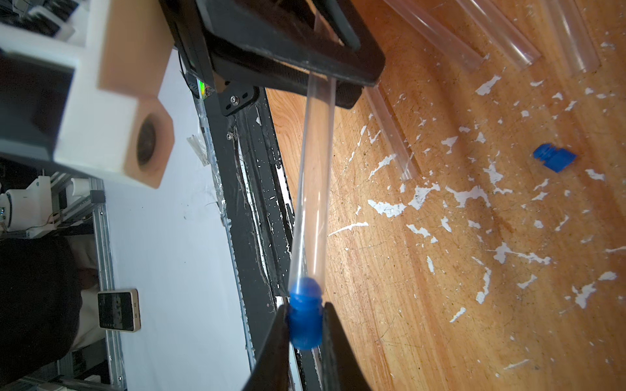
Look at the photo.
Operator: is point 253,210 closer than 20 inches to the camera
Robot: yes
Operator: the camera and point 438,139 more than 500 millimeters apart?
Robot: no
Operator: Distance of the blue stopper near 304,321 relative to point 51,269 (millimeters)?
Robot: 857
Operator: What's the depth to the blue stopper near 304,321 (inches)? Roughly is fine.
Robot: 3
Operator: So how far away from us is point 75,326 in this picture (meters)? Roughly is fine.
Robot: 0.58
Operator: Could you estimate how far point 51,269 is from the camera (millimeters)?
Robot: 583
